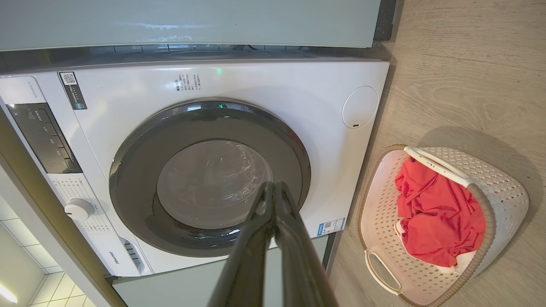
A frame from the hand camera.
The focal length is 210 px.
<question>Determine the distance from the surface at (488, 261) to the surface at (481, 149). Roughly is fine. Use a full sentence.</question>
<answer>The distance from the surface at (488, 261) to the surface at (481, 149) is 20 cm.</answer>
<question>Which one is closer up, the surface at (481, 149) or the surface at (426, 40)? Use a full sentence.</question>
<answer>In the comparison between the surface at (481, 149) and the surface at (426, 40), the closer to the camera is the surface at (481, 149).</answer>
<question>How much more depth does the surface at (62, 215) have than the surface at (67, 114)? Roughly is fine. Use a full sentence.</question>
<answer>The difference in camera distance, the surface at (62, 215) minus the surface at (67, 114), is 9 cm.</answer>
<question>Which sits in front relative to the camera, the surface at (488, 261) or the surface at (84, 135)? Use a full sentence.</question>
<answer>From the camera's viewpoint, the closer of the surface at (488, 261) and the surface at (84, 135) is the surface at (488, 261).</answer>
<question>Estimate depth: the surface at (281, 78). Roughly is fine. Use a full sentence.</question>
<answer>The surface at (281, 78) sits 46 cm from the camera.</answer>
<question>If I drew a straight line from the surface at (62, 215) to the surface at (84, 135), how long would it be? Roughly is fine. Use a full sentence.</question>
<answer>The surface at (62, 215) and the surface at (84, 135) are 23 cm apart.</answer>
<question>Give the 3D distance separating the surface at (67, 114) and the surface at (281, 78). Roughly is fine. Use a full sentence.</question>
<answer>The vector from the surface at (67, 114) to the surface at (281, 78) has a length of 43 cm.</answer>
